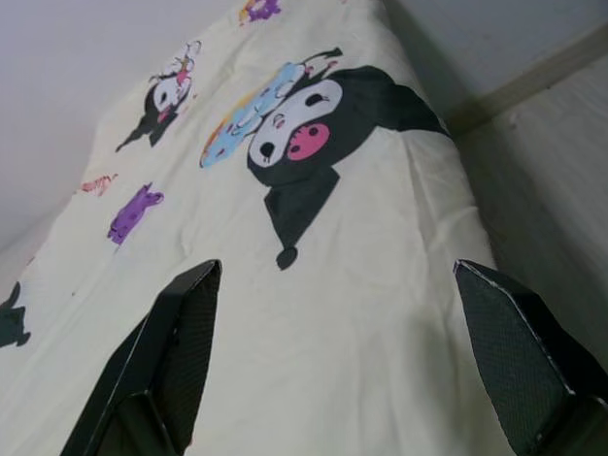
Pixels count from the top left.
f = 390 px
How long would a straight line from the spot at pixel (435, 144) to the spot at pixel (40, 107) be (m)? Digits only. 0.884
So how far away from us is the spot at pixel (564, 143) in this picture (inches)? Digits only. 30.8
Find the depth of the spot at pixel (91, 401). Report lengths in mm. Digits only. 65
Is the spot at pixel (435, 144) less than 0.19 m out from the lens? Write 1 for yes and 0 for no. 0
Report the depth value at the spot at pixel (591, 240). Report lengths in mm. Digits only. 650
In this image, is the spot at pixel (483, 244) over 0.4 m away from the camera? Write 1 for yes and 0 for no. 0
